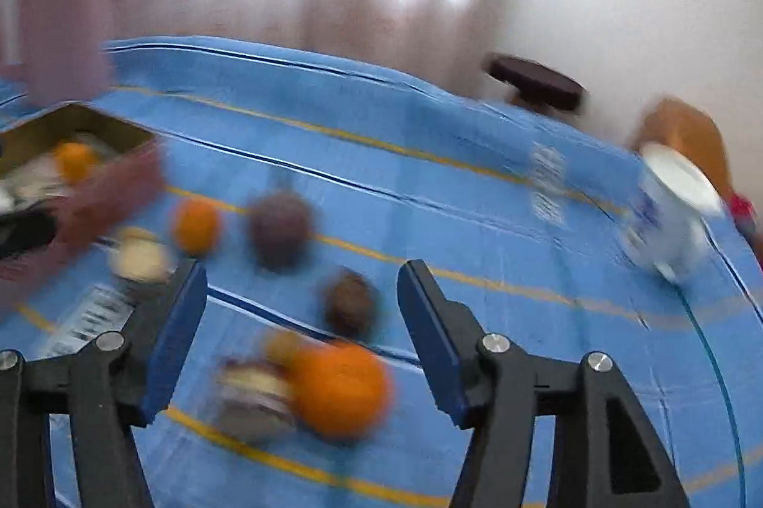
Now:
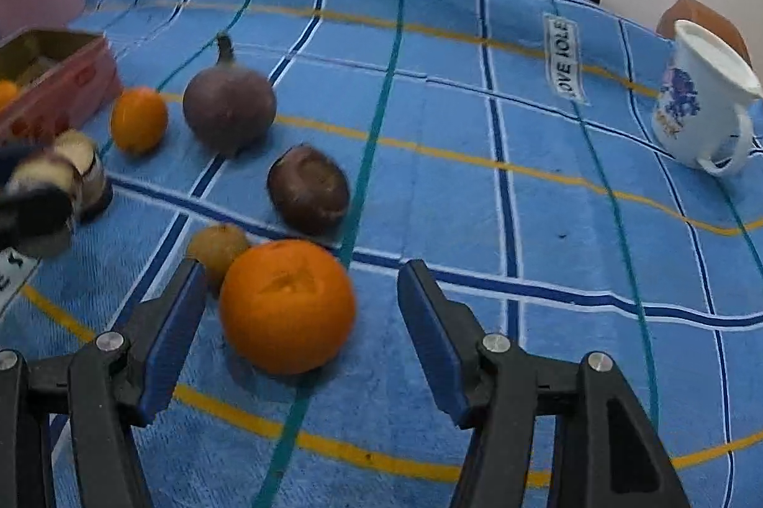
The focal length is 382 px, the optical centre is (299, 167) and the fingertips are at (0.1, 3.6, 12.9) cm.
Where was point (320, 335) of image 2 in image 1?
[360, 407]
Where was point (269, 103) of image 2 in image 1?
[309, 226]
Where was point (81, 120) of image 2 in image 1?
[131, 209]
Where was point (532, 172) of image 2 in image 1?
[515, 288]
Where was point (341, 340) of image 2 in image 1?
[376, 412]
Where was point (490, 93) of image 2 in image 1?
[482, 218]
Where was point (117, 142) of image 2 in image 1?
[178, 243]
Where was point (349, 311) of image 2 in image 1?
[381, 391]
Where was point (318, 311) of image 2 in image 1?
[361, 391]
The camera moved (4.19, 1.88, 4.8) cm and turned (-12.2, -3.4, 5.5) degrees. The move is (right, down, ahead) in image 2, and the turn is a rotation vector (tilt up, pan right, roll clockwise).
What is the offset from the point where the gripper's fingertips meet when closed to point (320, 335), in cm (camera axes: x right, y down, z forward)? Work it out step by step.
Match in image 1: (360, 407)
Lens distortion: too large to triangulate
Estimated depth ≈ 11.0 cm
Right of the camera ≈ 0.6 cm
Down from the camera ≈ 5.2 cm
From the fingertips = (right, down, depth) - fingertips = (0.6, 5.2, 11.0) - (0.1, 3.6, 12.9) = (0.5, 1.6, -1.9) cm
If I closed now, would that point be between the fingertips? maybe
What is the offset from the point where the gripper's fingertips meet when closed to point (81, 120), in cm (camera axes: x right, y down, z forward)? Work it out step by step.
Match in image 1: (131, 209)
Lens distortion: too large to triangulate
Estimated depth ≈ 23.3 cm
Right of the camera ≈ -15.2 cm
Down from the camera ≈ -3.3 cm
From the fingertips = (right, down, depth) - fingertips = (-15.2, -3.3, 23.3) - (0.1, 3.6, 12.9) = (-15.3, -6.9, 10.4) cm
If I closed now, would that point be between the fingertips? no
